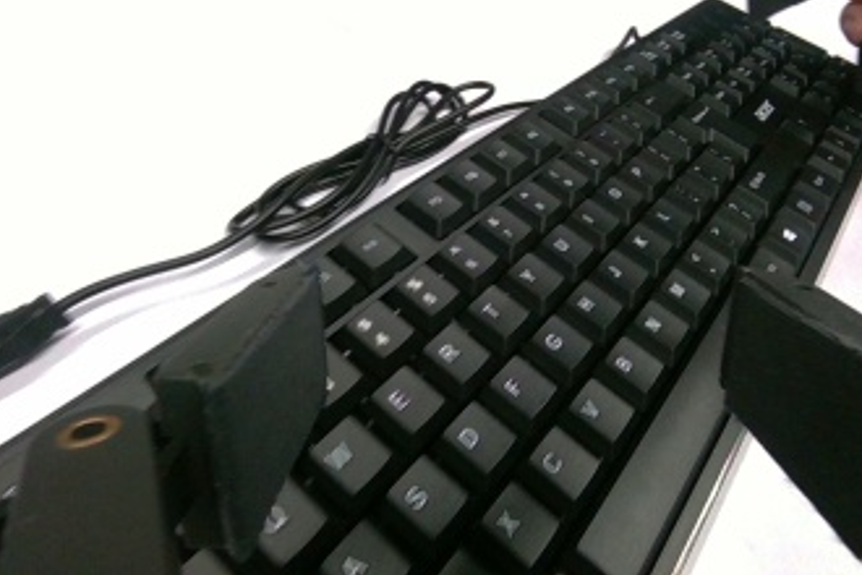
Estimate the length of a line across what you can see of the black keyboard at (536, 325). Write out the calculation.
Physical size ≈ 12.4 cm
Endpoints: (335, 233), (727, 413)
Size in the image = sqrt((727 - 335)^2 + (413 - 233)^2) = 431 px
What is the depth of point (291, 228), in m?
0.192
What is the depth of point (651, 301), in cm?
17.6
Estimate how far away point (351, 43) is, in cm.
28.2
